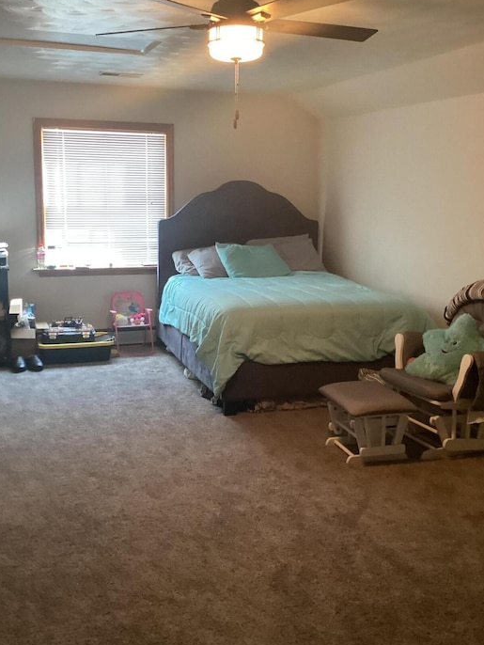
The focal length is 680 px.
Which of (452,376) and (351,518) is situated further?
(452,376)

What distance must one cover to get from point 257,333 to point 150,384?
3.74 feet

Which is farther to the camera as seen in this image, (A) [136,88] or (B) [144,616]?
(A) [136,88]

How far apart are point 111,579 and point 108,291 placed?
3.91 metres

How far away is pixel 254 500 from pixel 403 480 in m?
0.79

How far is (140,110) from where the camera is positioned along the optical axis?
601cm

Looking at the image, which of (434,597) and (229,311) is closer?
(434,597)

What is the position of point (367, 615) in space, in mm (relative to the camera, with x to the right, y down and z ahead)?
(429, 997, 2362)

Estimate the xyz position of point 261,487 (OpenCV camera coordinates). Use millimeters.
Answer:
(95, 796, 3323)

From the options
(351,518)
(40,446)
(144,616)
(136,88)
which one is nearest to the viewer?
(144,616)

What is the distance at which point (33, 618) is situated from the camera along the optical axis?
2.30 metres

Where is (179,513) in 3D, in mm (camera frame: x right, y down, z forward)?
(-278, 843, 3034)

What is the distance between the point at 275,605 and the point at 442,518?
3.31 ft

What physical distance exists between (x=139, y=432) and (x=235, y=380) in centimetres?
68

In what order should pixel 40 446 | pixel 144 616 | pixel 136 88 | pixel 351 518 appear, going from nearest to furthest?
pixel 144 616 → pixel 351 518 → pixel 40 446 → pixel 136 88

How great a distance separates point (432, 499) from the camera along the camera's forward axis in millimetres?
3237

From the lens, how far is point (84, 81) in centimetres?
571

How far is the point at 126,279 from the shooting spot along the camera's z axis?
6206 millimetres

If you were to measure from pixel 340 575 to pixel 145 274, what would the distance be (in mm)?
4119

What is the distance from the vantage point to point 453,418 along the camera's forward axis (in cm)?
375

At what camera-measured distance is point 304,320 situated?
172 inches

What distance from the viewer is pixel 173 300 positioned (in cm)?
552

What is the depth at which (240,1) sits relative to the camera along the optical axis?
9.72 ft
